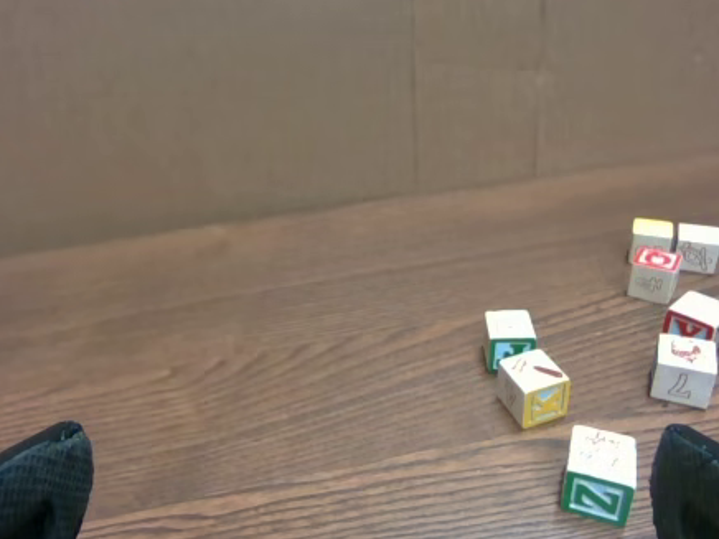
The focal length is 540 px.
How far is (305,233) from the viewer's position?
56.3 centimetres

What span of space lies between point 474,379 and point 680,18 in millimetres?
504

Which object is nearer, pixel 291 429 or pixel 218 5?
pixel 291 429

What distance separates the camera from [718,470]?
74 millimetres

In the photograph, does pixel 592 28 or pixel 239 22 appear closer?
pixel 239 22

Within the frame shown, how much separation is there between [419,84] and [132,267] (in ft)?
1.157

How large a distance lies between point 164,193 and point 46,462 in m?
0.554

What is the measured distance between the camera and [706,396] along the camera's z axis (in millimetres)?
306

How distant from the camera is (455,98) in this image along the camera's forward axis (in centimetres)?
58.6

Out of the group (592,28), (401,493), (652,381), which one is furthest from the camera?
(592,28)

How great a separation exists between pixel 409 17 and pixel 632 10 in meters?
0.247

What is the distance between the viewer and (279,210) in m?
0.619

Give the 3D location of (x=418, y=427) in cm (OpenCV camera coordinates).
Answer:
(3.5, 9.4, 32.0)

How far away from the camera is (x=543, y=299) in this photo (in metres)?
0.422

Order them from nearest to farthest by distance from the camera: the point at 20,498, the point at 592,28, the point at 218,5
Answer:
the point at 20,498 → the point at 218,5 → the point at 592,28

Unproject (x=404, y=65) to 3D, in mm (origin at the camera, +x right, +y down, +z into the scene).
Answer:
(48, -216, 562)

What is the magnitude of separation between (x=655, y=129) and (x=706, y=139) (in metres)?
0.075

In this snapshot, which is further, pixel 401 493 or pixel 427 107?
pixel 427 107

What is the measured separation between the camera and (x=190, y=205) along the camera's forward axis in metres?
0.602

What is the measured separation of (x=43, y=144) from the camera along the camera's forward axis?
1.810 feet

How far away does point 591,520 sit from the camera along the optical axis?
10.22 inches

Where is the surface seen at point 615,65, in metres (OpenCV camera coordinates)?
(0.289, -0.230, 0.595)

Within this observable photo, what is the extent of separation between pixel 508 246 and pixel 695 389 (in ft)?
0.720
